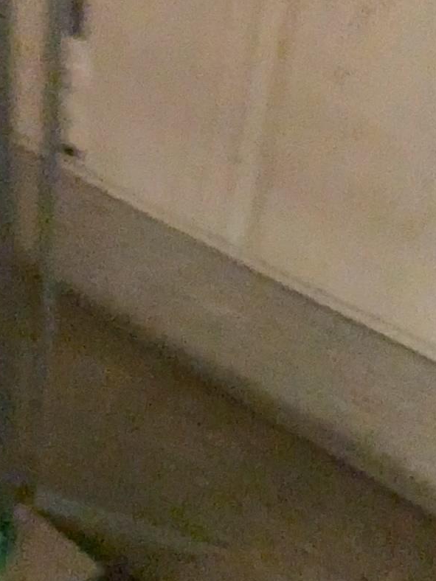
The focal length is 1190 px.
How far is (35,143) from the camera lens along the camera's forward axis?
2.24 meters

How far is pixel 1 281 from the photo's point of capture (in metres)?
2.09

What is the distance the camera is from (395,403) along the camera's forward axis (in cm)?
197

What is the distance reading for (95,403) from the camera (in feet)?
6.98

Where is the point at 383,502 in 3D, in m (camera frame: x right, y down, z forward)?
(0.28, 0.36, 2.01)

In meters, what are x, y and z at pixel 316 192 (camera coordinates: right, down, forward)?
(0.16, -0.15, 1.90)

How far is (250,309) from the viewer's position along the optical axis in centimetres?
208

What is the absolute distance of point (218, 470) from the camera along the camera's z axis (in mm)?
2012

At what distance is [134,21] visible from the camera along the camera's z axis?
1991 mm

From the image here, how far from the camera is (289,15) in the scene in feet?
5.92

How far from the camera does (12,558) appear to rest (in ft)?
5.82
